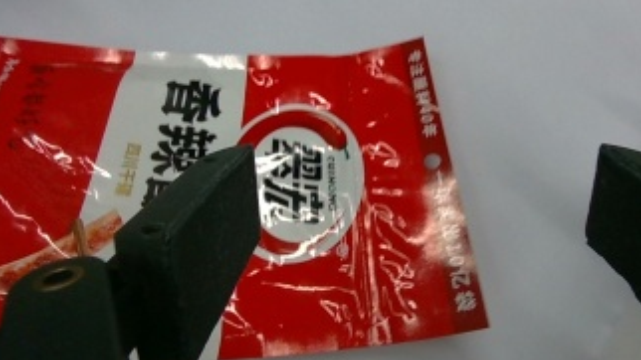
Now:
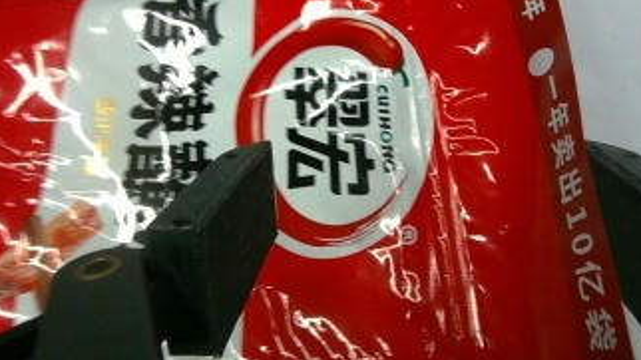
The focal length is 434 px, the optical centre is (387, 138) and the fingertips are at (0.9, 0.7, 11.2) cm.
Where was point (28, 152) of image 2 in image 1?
[74, 175]
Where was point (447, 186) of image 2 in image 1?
[370, 223]
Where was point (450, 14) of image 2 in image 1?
[378, 119]
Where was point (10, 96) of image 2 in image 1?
[64, 135]
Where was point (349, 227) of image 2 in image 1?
[303, 244]
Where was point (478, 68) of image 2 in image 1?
[394, 155]
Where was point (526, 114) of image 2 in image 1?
[422, 188]
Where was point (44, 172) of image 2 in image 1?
[85, 190]
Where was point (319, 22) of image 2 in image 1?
[290, 111]
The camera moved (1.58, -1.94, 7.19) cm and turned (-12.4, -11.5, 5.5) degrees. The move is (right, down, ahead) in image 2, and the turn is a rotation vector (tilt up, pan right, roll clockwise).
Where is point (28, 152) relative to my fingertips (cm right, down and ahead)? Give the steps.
In image 1: (74, 175)
Lens distortion: small
With the camera's turn undone = (74, 175) rotated by (12.4, 11.5, -5.5) degrees = (191, 104)
Parallax in x = 191 - 28 = 163 px
Pixels from centre = 191 - 387 = -196 px
Depth = (focal length * move right - pixels from centre * move ahead) / parallax = (434 * 1.58 - (-196) * 7.19) / 163 = (685.72 - (-1409.24)) / 163 = 2094.96 / 163 = 12.9 cm
Right of the camera = (x - centre x) * depth / focal length = (28 - 387) * 12.9 / 434 = -10.7 cm
Down from the camera = (y - centre y) * depth / focal length = (152 - 138) * 12.9 / 434 = 0.4 cm
From the fingertips = (right, down, depth) - fingertips = (-10.7, 0.4, 12.9) - (0.9, 0.7, 11.2) = (-11.6, -0.3, 1.7) cm
If I closed now, would that point be between the fingertips? no
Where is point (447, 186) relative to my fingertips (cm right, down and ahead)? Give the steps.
In image 1: (370, 223)
Lens distortion: small
With the camera's turn undone = (370, 223) rotated by (12.4, 11.5, -5.5) degrees = (461, 125)
Parallax in y = 125 - 186 = -61 px
Pixels from centre = 125 - 138 = -13 px
Depth = (focal length * move down - pixels from centre * move ahead) / parallax = (434 * (-1.94) - (-13) * 7.19) / (-61) = (-841.96 - (-93.47)) / (-61) = -748.49 / (-61) = 12.3 cm
Right of the camera = (x - centre x) * depth / focal length = (447 - 387) * 12.3 / 434 = 1.7 cm
Down from the camera = (y - centre y) * depth / focal length = (186 - 138) * 12.3 / 434 = 1.4 cm
From the fingertips = (right, down, depth) - fingertips = (1.7, 1.4, 12.3) - (0.9, 0.7, 11.2) = (0.8, 0.7, 1.1) cm
If I closed now, would that point be between the fingertips? maybe
